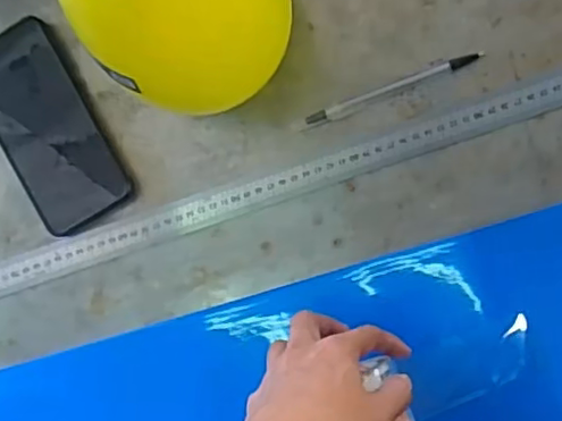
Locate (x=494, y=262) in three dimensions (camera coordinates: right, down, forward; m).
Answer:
(0.168, 0.041, 0.538)

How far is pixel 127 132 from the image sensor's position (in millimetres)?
592

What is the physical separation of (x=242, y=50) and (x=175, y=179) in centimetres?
13.8

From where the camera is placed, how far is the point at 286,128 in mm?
565

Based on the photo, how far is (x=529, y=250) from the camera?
530 millimetres

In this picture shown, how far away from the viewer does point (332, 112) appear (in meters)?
0.556

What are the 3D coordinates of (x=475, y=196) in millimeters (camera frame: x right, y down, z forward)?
(151, -10, 538)

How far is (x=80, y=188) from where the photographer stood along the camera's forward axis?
0.596 m

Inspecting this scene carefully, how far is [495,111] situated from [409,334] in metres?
0.183

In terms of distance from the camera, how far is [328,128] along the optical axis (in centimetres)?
56.0

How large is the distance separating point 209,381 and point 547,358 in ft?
1.132

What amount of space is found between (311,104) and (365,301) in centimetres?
16.0

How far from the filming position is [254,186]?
572 mm

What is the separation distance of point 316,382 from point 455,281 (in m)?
0.177

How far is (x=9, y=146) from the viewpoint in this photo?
0.605 m

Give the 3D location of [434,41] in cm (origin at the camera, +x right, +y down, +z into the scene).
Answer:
(11.9, -12.7, 54.5)

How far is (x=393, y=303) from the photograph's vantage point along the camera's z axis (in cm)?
55.0

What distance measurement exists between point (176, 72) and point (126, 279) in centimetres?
19.4
